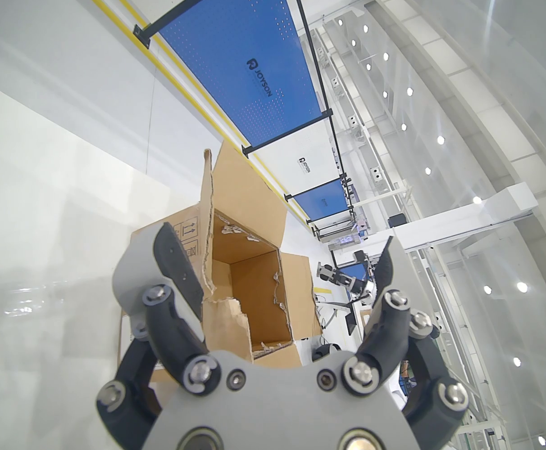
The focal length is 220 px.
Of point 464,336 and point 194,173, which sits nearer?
point 194,173

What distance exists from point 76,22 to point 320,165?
269.4 centimetres

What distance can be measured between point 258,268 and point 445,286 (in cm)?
869.1

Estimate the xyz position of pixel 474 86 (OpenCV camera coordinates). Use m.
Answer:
(5.805, -4.053, 5.549)

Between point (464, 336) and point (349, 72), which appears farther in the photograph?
point (349, 72)

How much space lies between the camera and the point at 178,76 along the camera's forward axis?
1.88 meters

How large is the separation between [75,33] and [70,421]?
5.593 feet

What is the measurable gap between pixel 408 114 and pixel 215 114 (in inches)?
322.31

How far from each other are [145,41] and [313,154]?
2051mm

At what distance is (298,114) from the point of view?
230.1 cm

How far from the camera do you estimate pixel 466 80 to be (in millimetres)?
5662

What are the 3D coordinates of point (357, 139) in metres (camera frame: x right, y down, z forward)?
(3.212, -3.274, 8.103)

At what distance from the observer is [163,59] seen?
1.75 metres

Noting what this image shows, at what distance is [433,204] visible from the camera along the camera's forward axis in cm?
682.4

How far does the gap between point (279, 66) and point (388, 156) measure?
734.1 centimetres

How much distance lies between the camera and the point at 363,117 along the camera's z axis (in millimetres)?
8177

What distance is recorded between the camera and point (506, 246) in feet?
18.47

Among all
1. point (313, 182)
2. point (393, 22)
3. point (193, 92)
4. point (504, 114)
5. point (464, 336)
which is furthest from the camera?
point (393, 22)

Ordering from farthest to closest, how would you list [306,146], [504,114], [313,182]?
[504,114], [313,182], [306,146]

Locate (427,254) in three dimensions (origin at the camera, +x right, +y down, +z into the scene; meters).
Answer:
(5.323, 1.035, 7.056)

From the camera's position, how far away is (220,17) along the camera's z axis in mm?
1507

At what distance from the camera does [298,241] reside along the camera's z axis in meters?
3.90

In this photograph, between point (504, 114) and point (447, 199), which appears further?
point (447, 199)
